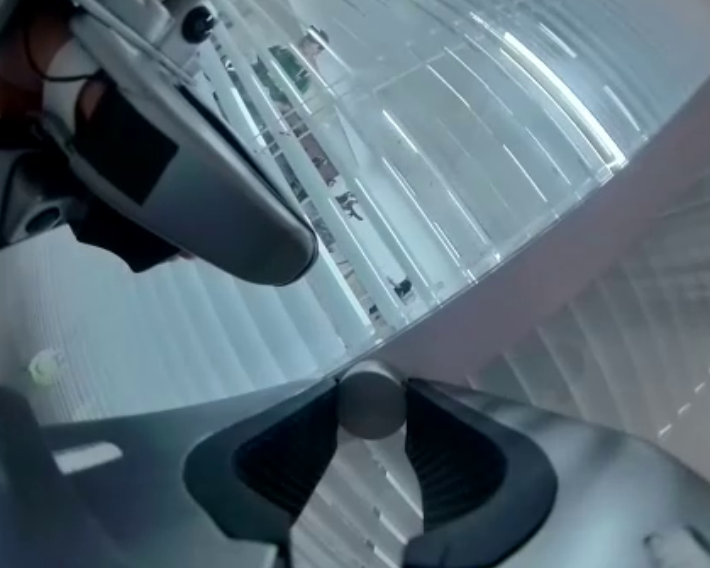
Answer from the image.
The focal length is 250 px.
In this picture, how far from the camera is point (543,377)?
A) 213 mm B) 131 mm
B
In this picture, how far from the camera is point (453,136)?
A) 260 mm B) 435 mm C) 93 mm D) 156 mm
D
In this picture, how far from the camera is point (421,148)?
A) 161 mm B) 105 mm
A
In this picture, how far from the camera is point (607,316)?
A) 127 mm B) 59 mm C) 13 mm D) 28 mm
A
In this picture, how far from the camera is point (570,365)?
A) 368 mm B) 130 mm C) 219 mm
B
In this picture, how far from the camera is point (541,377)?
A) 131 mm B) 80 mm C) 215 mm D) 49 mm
A
